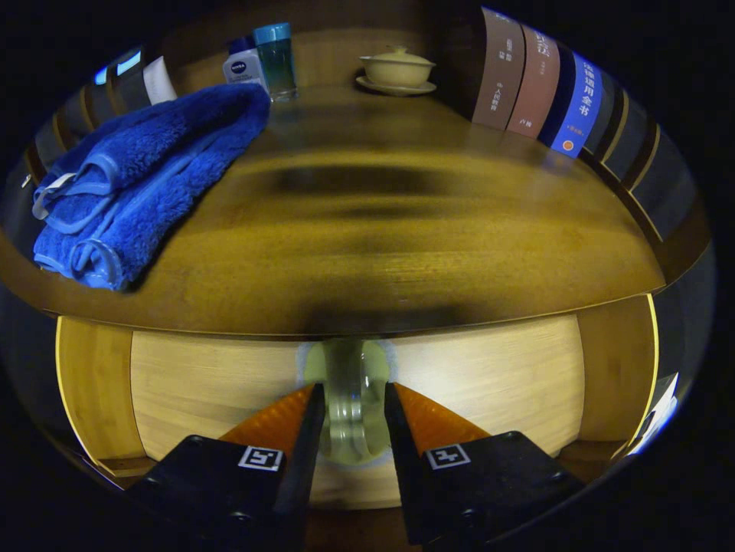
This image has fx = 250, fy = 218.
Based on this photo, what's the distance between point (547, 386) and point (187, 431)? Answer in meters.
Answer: 0.35
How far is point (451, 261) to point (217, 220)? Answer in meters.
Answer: 0.11
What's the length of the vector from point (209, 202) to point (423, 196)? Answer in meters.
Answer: 0.11
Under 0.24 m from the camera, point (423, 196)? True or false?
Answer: True.
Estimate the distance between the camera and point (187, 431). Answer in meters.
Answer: 0.14
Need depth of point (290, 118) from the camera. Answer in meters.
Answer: 0.16
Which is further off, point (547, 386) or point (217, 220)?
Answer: point (547, 386)
